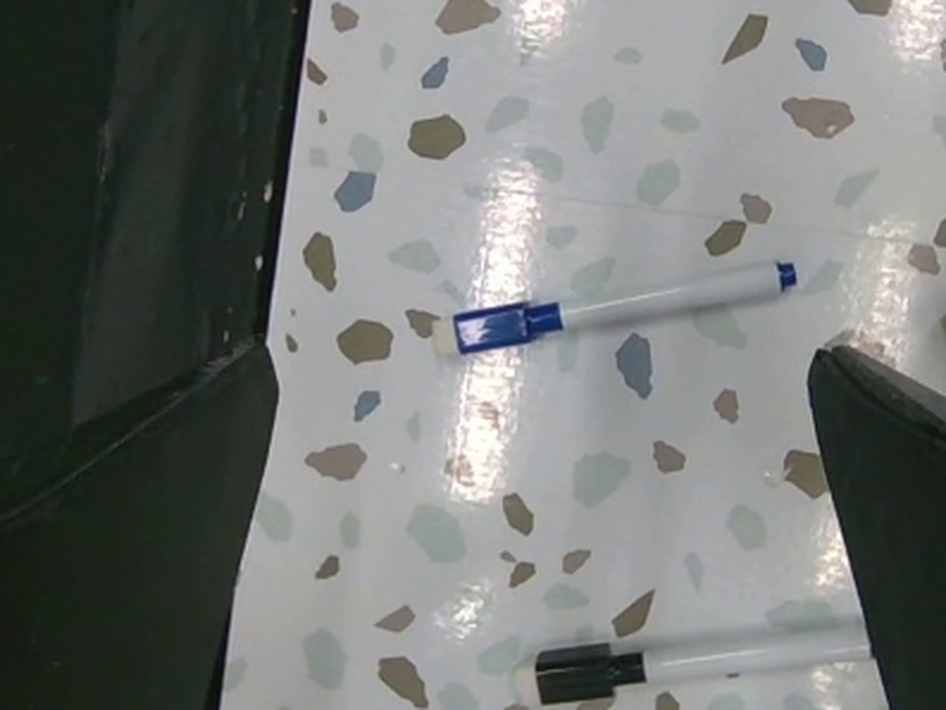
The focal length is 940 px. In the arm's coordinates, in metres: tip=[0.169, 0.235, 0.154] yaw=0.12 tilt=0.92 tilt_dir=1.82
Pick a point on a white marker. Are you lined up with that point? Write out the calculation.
White marker: pixel (577, 673)
Where the gripper would land if lowered vertically: (621, 330)
Error right in the picture: about -0.012 m
Error up in the picture: about -0.103 m
Picture right, in the arm's axes = (cos(yaw), sin(yaw)) = (cos(0.12), sin(0.12)) = (0.993, 0.120)
Picture up, in the arm's axes = (-sin(yaw), cos(yaw)) = (-0.120, 0.993)
Move = error right * picture right + error up * picture up = -0.012 * (0.993, 0.120) + (-0.103) * (-0.120, 0.993) = (0.000, -0.104) m
Goal = tip + move = (0.169, 0.235) + (0.000, -0.104) = (0.169, 0.131) m
Distance to move = sqrt(0.000^2 + (-0.104)^2) = 0.104 m
Lined up (within 0.02 m)? 0.104 >= 0.02, so no
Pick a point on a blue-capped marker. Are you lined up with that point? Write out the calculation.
Blue-capped marker: pixel (492, 327)
Where the gripper would land if lowered vertically: (621, 330)
Error right in the picture: about -0.039 m
Error up in the picture: about 0.001 m
Picture right, in the arm's axes = (cos(yaw), sin(yaw)) = (cos(0.12), sin(0.12)) = (0.993, 0.120)
Picture up, in the arm's axes = (-sin(yaw), cos(yaw)) = (-0.120, 0.993)
Move = error right * picture right + error up * picture up = -0.039 * (0.993, 0.120) + 0.001 * (-0.120, 0.993) = (-0.039, -0.004) m
Goal = tip + move = (0.169, 0.235) + (-0.039, -0.004) = (0.130, 0.231) m
Distance to move = sqrt((-0.039)^2 + (-0.004)^2) = 0.039 m
Lined up (within 0.02 m)? 0.039 >= 0.02, so no
